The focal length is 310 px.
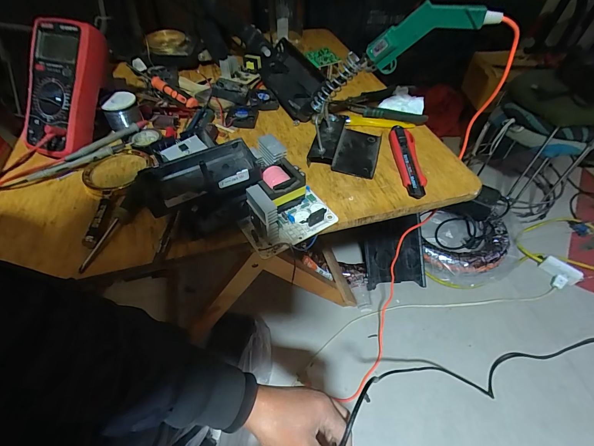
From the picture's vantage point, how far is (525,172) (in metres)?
1.019

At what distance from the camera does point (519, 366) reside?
2.554 feet

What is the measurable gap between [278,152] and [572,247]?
3.768ft

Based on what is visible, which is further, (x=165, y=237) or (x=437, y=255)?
(x=437, y=255)

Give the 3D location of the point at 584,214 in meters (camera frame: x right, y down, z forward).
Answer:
(1.047, -0.031, 1.119)

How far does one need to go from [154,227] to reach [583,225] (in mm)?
1366

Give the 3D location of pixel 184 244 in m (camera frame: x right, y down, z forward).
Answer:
(-0.131, 0.026, 0.360)

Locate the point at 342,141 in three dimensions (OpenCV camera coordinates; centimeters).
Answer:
(7.0, -12.6, 47.5)

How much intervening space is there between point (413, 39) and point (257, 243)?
30.8 centimetres

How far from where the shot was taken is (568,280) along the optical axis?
0.918 m

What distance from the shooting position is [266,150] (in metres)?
0.398

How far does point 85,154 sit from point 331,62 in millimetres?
458

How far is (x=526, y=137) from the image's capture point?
92.9cm

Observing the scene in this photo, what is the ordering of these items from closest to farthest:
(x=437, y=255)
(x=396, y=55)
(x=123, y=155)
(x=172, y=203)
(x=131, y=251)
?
(x=172, y=203) < (x=131, y=251) < (x=396, y=55) < (x=123, y=155) < (x=437, y=255)

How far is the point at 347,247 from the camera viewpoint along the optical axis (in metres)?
0.950

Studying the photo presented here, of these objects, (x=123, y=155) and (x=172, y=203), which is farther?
(x=123, y=155)

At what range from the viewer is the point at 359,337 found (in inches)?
32.93

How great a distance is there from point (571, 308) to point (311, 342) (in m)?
0.748

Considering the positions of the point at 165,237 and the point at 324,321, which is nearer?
the point at 165,237

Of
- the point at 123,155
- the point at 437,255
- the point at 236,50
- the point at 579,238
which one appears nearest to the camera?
the point at 123,155

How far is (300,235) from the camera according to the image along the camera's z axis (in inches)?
14.47

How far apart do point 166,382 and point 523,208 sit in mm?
1259

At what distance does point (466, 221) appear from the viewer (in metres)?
1.052
